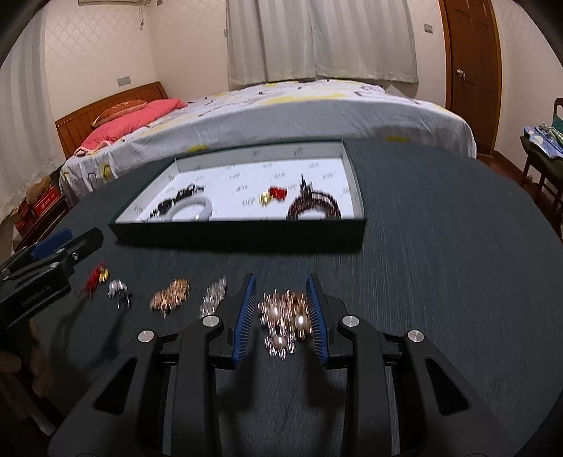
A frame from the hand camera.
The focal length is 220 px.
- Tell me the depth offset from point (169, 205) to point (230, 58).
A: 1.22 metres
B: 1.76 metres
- A: 1.22 metres
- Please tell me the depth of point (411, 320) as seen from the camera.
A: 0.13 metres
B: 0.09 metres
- A: 0.13 metres
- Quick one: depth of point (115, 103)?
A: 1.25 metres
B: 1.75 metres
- A: 1.25 metres
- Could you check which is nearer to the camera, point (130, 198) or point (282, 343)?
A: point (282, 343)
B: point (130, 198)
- A: point (282, 343)
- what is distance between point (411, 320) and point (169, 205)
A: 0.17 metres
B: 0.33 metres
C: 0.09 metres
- B: 0.33 metres
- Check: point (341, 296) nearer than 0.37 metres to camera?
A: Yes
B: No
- A: Yes
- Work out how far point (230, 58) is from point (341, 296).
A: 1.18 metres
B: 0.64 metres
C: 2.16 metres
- C: 2.16 metres
